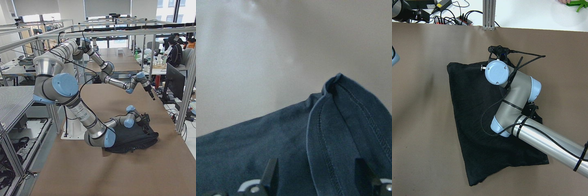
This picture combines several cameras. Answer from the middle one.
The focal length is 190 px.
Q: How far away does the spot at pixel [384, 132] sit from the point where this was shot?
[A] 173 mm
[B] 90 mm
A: A
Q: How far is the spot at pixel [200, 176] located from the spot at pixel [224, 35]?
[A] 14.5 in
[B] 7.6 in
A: B
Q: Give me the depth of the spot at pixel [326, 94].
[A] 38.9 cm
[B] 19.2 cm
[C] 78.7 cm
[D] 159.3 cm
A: B
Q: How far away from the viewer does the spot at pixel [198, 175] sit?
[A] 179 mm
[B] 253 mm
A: A
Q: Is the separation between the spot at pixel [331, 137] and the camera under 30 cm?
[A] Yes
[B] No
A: A
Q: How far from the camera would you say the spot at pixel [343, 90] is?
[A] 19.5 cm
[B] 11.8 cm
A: A
